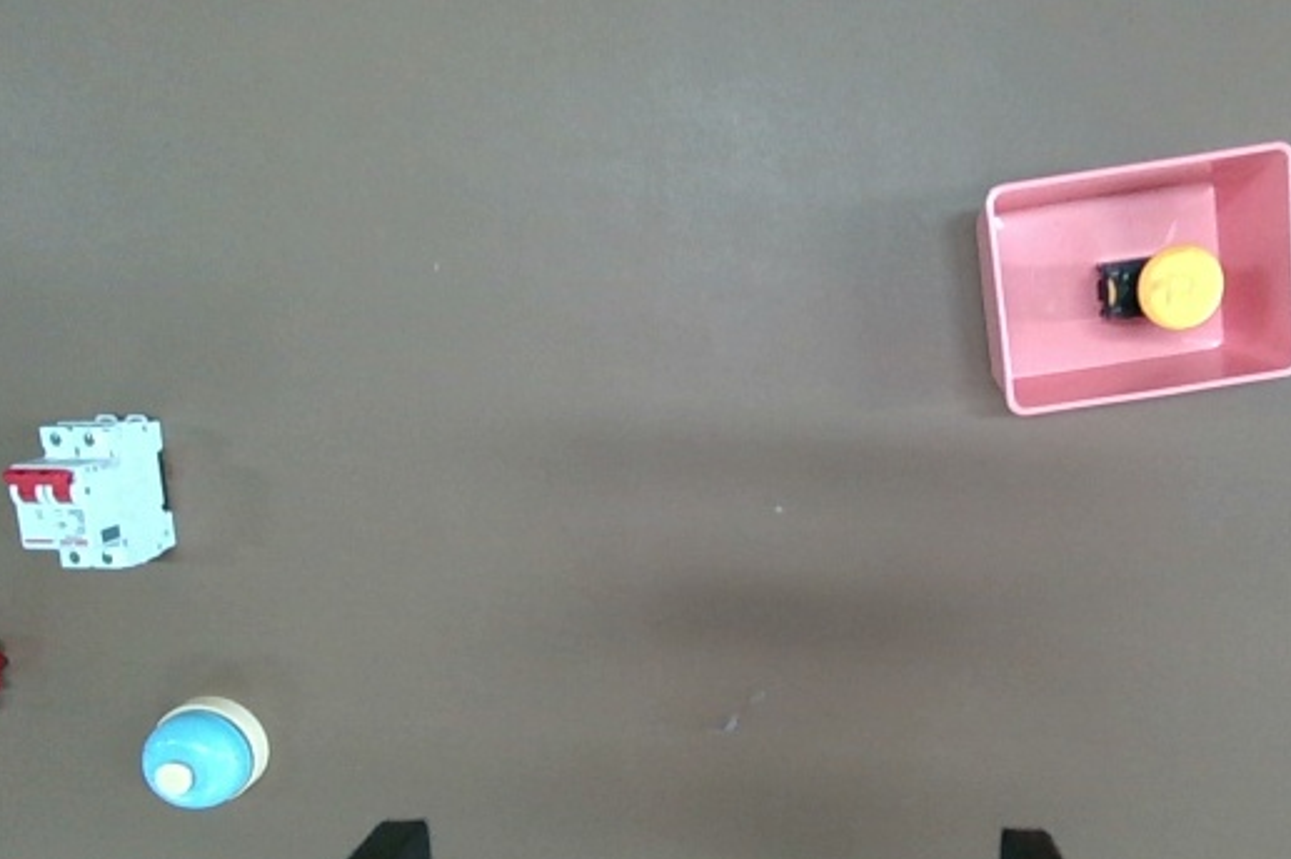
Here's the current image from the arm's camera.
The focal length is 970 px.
1. Jaw opening for the yellow button?
(A) 0.077 metres
(B) 0.019 metres
(C) 0.038 metres
C
2. How much distance separates the camera from the yellow button?
(A) 0.904 metres
(B) 1.832 metres
(C) 0.446 metres
(D) 0.220 metres
C
